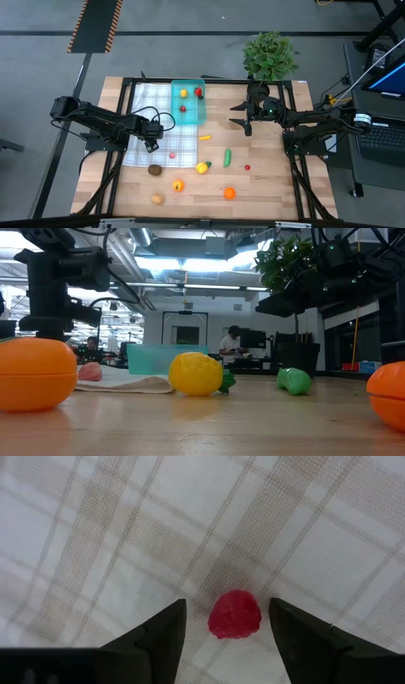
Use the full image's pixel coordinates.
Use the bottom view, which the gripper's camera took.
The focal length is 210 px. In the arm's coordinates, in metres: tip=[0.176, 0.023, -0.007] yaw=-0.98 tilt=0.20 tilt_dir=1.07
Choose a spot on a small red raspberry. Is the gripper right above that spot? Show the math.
Small red raspberry: at (235, 614)
Where the gripper would land: (223, 607)
Error right in the image ~ 0.005 m
Error up in the image ~ 0.002 m
Image right, in the arm's axes = (cos(yaw), sin(yaw)) = (cos(-0.98), sin(-0.98)) = (0.557, -0.830)
Image up, in the arm's axes = (-sin(yaw), cos(yaw)) = (0.830, 0.557)
Move = error right * image right + error up * image up = 0.005 * (0.557, -0.830) + 0.002 * (0.830, 0.557) = (0.004, -0.003) m
Goal = tip + move = (0.176, 0.023) + (0.004, -0.003) = (0.180, 0.020) m
Length of the move = sqrt(0.004**2 + (-0.003)**2) = 0.005 m
Lined up (within 0.02 m)? 0.005 < 0.02, so yes
